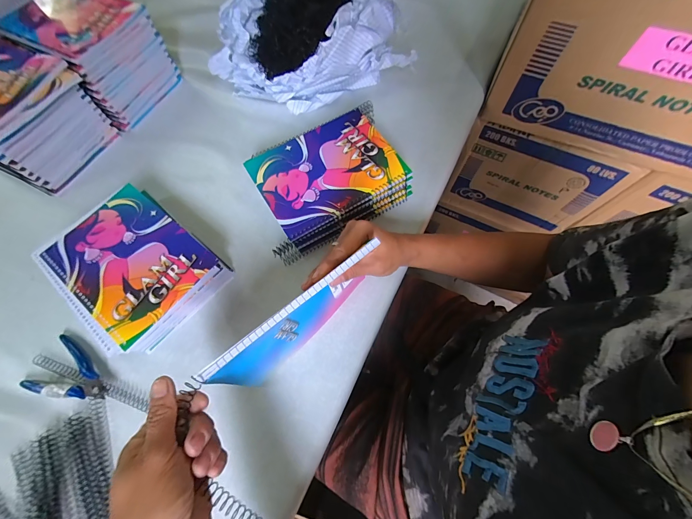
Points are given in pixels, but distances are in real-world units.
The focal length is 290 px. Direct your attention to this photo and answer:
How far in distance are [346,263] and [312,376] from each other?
178 millimetres

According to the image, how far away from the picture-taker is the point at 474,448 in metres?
0.25

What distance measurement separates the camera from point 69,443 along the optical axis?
0.34 meters

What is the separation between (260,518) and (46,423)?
31.3 cm

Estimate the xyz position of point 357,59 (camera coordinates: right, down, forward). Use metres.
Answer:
(0.018, -0.333, 0.487)

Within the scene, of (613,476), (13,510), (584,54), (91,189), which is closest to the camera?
(613,476)

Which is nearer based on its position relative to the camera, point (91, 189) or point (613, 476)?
point (613, 476)

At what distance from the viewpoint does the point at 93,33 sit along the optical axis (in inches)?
18.00

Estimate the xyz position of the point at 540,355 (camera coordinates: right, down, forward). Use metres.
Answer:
(0.163, 0.080, 0.246)

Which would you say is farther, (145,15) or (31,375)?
(145,15)

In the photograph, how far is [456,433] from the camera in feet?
0.92

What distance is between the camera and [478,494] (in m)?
0.22

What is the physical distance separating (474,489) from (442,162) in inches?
17.43

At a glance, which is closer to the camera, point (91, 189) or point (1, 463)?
point (1, 463)

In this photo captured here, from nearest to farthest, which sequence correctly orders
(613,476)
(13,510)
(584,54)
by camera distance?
(613,476), (13,510), (584,54)

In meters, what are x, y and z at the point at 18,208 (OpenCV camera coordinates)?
(-0.539, -0.084, 0.482)

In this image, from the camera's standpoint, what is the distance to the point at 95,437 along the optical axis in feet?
1.14

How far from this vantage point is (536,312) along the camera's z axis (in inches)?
11.39

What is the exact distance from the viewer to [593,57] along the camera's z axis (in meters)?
0.42

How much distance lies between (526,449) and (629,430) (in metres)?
0.06

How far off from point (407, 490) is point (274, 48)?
2.381ft

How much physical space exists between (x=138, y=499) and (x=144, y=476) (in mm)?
11

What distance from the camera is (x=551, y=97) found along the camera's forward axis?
484 mm
